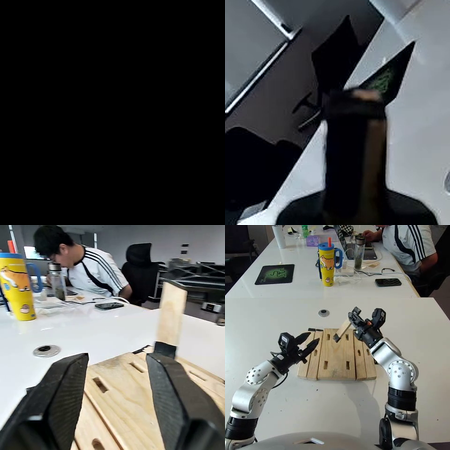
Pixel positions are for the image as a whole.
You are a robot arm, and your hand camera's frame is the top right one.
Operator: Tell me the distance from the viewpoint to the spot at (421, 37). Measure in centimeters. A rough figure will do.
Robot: 92 cm
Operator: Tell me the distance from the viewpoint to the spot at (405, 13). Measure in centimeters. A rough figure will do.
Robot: 131 cm
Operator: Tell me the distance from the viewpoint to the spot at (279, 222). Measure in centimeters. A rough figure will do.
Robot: 7 cm
